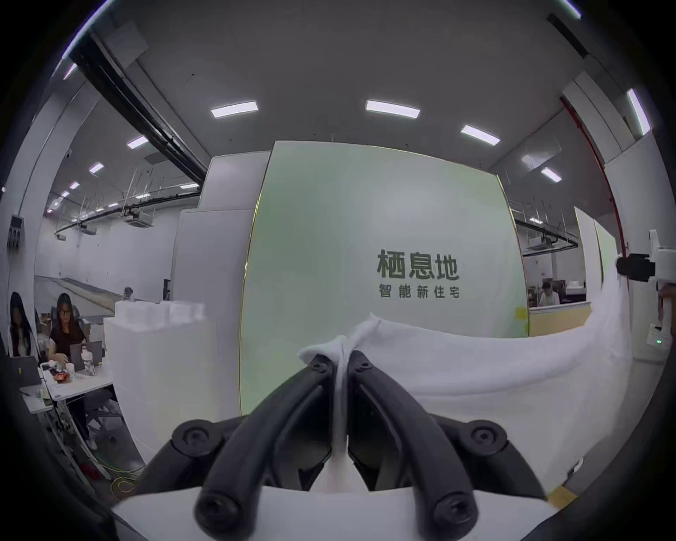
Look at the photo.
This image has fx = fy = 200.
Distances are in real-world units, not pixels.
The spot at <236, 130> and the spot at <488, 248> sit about 5737mm from each other.
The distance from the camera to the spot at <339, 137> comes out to 4357mm.
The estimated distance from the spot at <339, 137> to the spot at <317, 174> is 4761mm.
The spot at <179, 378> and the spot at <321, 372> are 478mm apart.
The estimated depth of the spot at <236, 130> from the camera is 3869mm.
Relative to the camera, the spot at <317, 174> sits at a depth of 692mm.
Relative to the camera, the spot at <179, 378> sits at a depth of 324mm.
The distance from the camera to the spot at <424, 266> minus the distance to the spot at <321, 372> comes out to 552mm.
